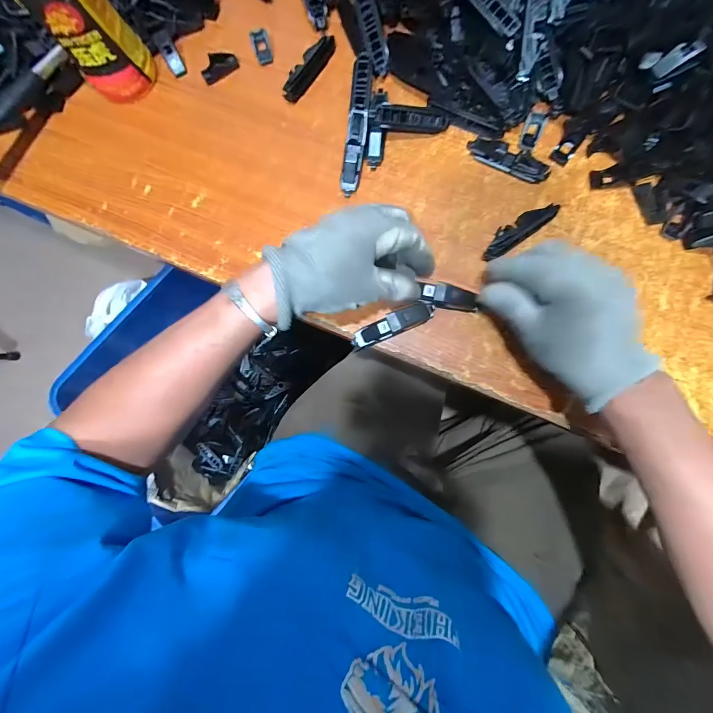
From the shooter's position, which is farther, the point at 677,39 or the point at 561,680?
the point at 561,680

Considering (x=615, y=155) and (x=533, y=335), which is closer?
(x=533, y=335)

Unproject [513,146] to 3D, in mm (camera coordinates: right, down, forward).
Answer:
(159, -213, 338)

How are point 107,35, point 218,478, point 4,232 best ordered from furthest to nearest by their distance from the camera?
point 4,232
point 218,478
point 107,35

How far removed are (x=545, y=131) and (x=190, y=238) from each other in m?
0.378

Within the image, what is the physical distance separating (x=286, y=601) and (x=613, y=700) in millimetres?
373

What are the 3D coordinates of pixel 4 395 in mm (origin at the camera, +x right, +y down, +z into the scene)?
(-1157, 126, 1117)

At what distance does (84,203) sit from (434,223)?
0.370 meters

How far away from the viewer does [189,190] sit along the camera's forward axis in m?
0.356

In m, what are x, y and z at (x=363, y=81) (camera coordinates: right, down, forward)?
(0.008, -0.277, 0.333)

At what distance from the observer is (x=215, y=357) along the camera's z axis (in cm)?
25.7

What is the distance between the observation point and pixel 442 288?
1.011ft

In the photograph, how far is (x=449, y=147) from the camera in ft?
1.118

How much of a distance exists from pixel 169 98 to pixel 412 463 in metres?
0.505

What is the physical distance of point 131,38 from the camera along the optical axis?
0.337m

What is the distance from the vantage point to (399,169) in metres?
0.344

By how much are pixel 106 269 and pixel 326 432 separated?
4.246 ft

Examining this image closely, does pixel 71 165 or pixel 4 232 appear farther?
pixel 4 232

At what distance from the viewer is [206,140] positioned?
1.192 ft

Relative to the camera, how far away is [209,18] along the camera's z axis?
0.369 meters

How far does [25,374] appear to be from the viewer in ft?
3.635

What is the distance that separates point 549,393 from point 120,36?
537 millimetres

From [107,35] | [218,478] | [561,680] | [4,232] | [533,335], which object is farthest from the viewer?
[4,232]
